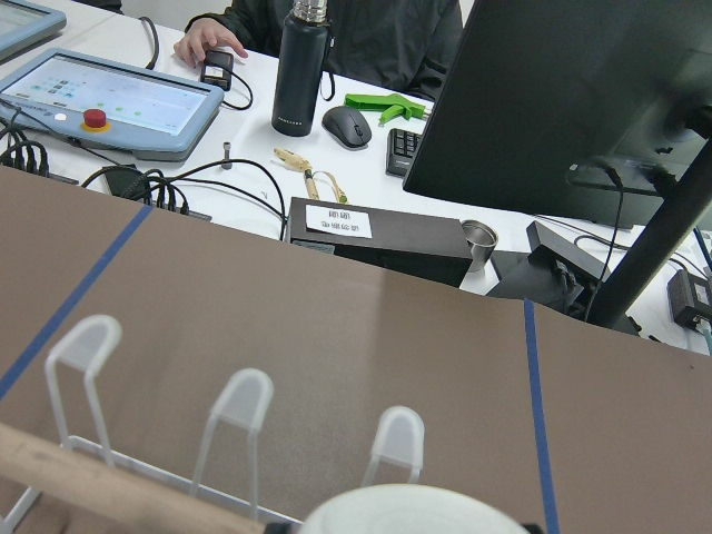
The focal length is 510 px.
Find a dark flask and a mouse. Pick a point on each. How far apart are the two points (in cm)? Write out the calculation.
Dark flask: at (298, 67), depth ≈ 80.2 cm
Mouse: at (346, 126), depth ≈ 89.8 cm
Difference in the image plane ≈ 9.8 cm
Depth difference = 89.8 - 80.2 = 9.6 cm
Straight-line distance = √(difference in the image plane² + depth difference²) = √(9.8² + 9.6²) = 13.7 cm
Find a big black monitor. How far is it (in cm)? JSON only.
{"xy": [555, 100], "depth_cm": 50.7}
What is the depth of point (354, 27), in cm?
118.3
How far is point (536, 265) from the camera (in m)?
0.694
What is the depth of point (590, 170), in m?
0.576
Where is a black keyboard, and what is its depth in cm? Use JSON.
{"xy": [403, 152], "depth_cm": 88.7}
